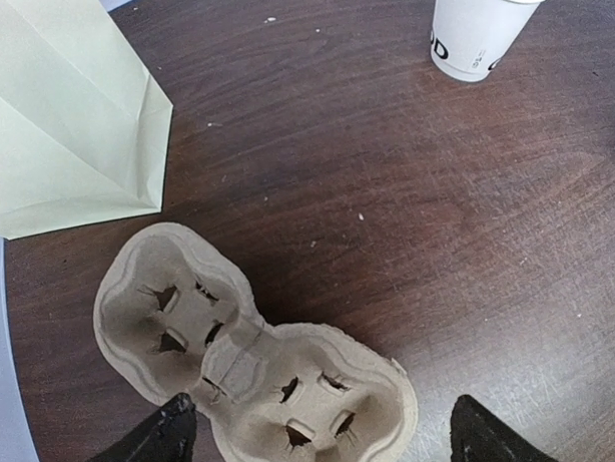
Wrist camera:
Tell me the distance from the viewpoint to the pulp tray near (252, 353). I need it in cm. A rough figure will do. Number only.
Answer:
18
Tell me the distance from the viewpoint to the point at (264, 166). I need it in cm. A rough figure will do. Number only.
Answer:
26
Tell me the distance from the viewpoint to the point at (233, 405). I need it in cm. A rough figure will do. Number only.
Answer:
18
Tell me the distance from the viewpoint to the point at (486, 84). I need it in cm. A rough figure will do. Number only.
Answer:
26
